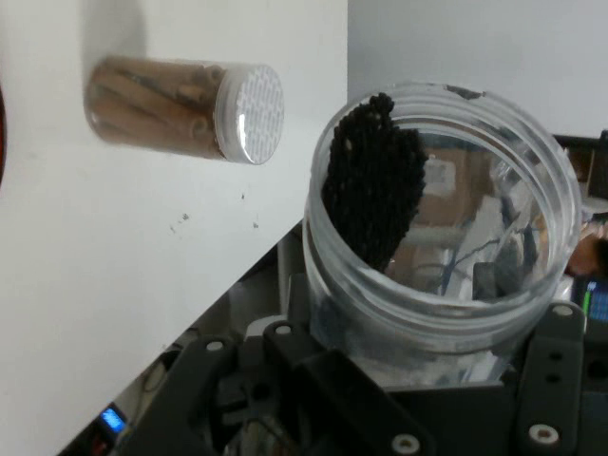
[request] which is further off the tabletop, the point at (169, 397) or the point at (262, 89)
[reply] It's the point at (169, 397).
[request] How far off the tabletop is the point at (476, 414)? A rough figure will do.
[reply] Its height is 0.29 m.
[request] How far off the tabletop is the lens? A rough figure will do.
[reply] The camera is at 0.30 m.
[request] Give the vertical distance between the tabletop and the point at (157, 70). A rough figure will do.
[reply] Its height is 0.05 m.
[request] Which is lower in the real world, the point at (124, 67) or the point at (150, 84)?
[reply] It's the point at (124, 67).
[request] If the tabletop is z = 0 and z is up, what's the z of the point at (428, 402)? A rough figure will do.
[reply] Its height is 0.28 m.
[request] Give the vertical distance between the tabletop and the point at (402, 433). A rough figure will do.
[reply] Its height is 0.28 m.
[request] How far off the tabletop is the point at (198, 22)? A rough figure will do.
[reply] It's 0.00 m up.
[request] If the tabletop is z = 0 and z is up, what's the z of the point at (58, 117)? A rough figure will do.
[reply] It's 0.00 m up.
